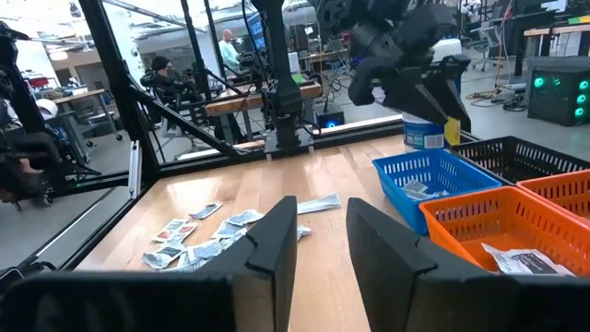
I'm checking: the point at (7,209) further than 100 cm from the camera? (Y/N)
Y
